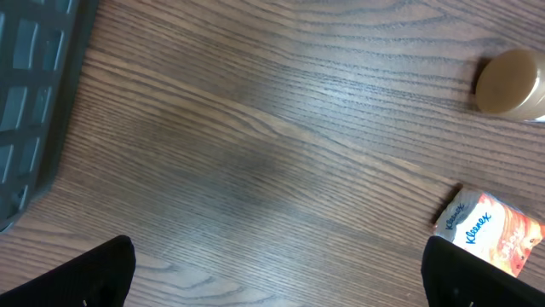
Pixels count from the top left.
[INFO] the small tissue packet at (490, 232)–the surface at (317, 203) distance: 5.5 in
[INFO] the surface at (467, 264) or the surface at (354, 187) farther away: The surface at (354, 187)
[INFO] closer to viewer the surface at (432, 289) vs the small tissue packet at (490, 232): The surface at (432, 289)
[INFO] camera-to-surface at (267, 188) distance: 9.6 in
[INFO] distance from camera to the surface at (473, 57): 8.8 in
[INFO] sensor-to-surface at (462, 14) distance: 8.5 in
